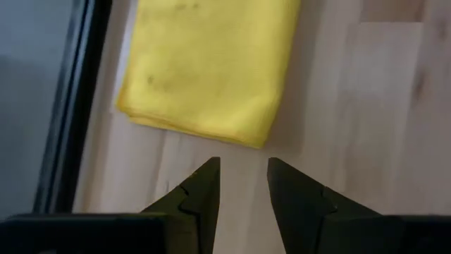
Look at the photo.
<question>Fingertips to the yellow towel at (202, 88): how far?</question>
<answer>approximately 9.4 cm</answer>
